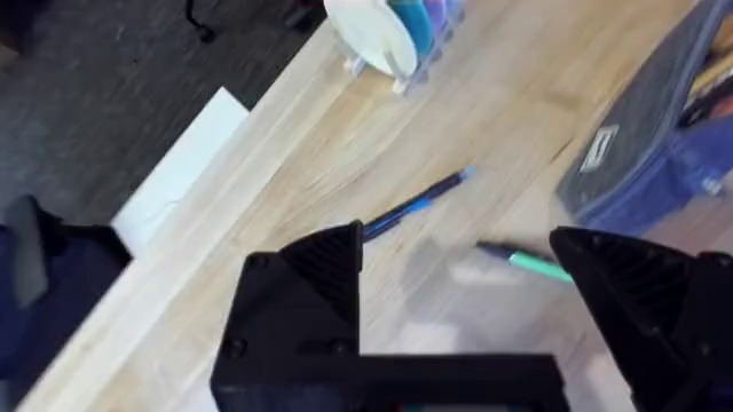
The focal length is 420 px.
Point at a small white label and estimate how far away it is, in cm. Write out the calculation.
Position in the image: (607, 132)
Edges: (587, 172), (610, 125)
Apparent span = sqrt((610 - 587)**2 + (172 - 125)**2) = 52 px
Actual span ~ 4.4 cm
Depth = focal length * actual span / apparent span = 420 * 4.4 / 52 = 35.5 cm
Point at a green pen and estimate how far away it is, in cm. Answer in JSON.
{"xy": [505, 252], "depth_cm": 37.3}
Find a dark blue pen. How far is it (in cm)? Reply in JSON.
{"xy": [387, 221], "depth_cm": 41.8}
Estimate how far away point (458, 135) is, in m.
0.419
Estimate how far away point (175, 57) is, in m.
1.859
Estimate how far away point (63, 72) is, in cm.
211.6
